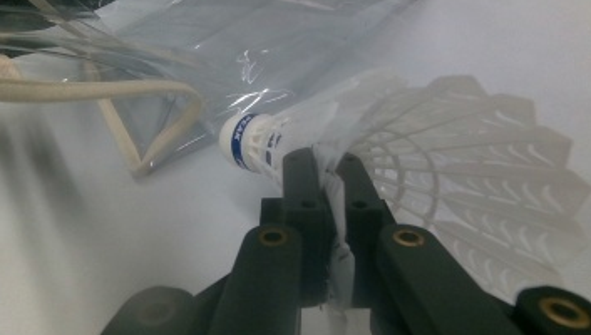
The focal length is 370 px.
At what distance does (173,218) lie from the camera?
209 mm

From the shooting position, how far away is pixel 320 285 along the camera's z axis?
0.264ft

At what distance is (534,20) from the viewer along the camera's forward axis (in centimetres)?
22.0

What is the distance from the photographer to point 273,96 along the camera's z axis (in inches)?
9.61

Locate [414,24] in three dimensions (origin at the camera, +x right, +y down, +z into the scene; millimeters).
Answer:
(81, -98, 248)

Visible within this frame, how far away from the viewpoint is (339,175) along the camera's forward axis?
9.4 centimetres

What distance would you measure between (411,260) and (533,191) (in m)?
0.09

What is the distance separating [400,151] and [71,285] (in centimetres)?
19.1

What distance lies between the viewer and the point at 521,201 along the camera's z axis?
128 millimetres

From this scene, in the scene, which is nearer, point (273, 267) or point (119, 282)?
point (273, 267)

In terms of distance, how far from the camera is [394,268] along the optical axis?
0.06 m

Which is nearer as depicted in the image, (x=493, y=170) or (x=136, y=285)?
(x=493, y=170)

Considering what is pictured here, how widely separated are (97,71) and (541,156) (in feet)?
1.09

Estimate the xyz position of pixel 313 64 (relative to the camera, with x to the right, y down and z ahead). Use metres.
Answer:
(0.013, -0.072, 0.251)

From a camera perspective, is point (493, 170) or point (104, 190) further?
point (104, 190)

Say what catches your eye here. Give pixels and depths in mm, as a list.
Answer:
- shuttlecock (449,156): 144 mm
- bag (250,30): 297 mm

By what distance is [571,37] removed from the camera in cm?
20.5

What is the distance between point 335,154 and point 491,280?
72 millimetres
